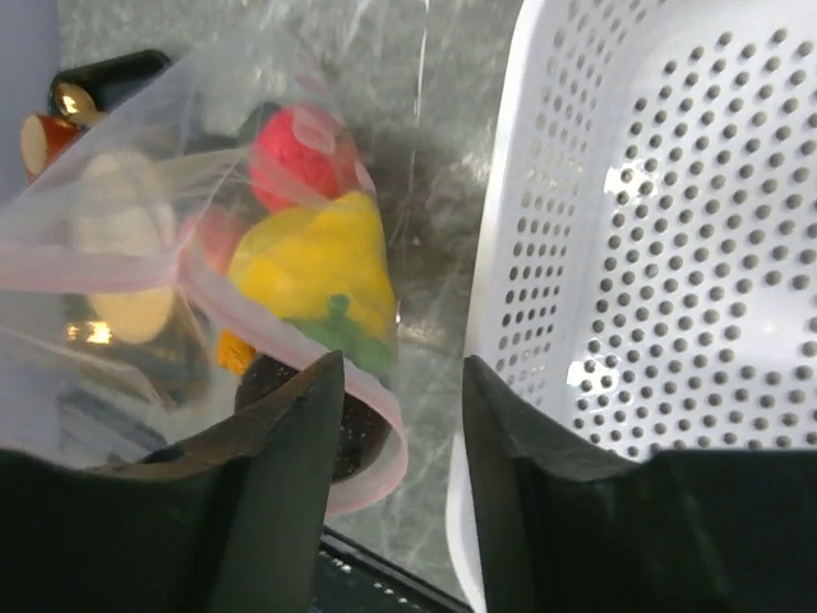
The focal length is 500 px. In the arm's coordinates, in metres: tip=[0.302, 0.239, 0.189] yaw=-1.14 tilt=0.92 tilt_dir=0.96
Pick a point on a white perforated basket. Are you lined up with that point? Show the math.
White perforated basket: pixel (645, 299)
Spot straight below the gripper: (571, 308)
Error right in the picture ~ 0.037 m
Error up in the picture ~ 0.007 m
Picture right, in the arm's axes = (cos(yaw), sin(yaw)) = (cos(-1.14), sin(-1.14)) = (0.418, -0.909)
Picture up, in the arm's axes = (-sin(yaw), cos(yaw)) = (0.909, 0.418)
Move = error right * picture right + error up * picture up = 0.037 * (0.418, -0.909) + 0.007 * (0.909, 0.418) = (0.022, -0.031) m
New position = tip + move = (0.302, 0.239) + (0.022, -0.031) = (0.324, 0.208) m
Length of the move = sqrt(0.022**2 + (-0.031)**2) = 0.038 m
Lined up (within 0.02 m)? 0.038 >= 0.02, so no
